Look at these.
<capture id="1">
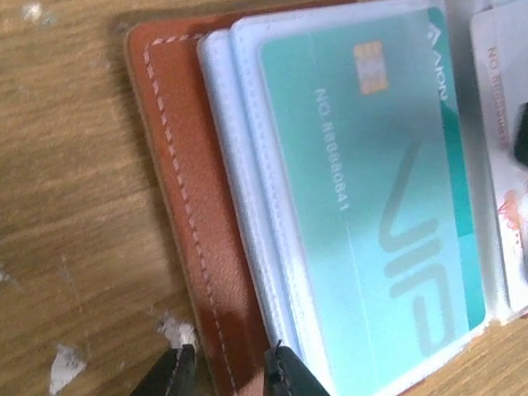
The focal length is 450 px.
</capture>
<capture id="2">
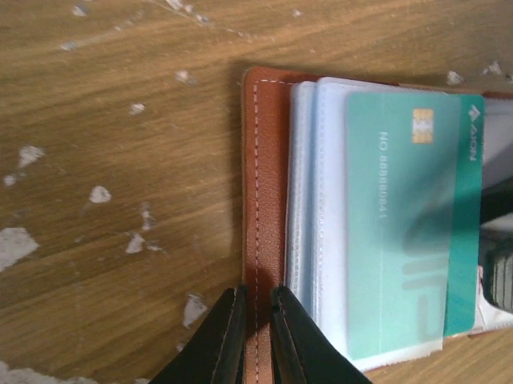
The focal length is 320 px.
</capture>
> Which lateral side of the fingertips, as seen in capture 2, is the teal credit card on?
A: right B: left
A: right
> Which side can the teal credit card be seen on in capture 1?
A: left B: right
B: right
